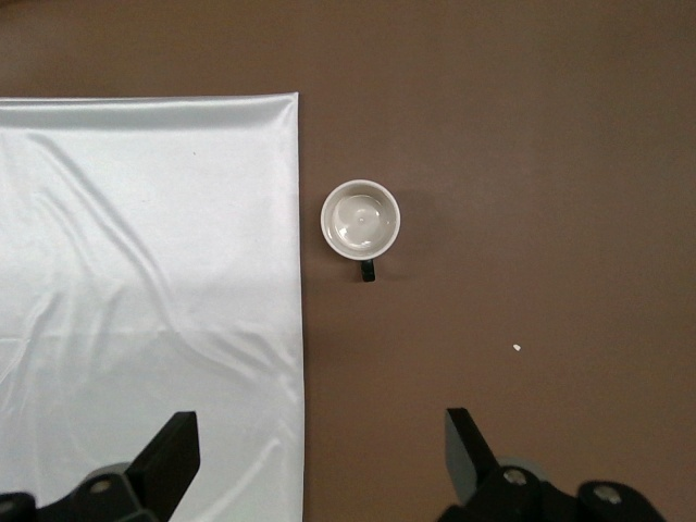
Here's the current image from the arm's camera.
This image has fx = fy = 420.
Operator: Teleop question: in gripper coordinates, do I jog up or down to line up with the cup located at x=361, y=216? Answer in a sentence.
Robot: In the gripper frame, pointing straight at the cup located at x=361, y=216 requires the gripper to move up.
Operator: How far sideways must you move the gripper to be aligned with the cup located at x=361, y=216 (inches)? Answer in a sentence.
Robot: The side offset from the fingertips to the cup located at x=361, y=216 works out to 1.2 inches to the right.
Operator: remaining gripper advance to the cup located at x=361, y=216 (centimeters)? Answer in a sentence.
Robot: Depth-wise, along the approach, the cup located at x=361, y=216 lies in front of the fingers by 42.7 centimeters.
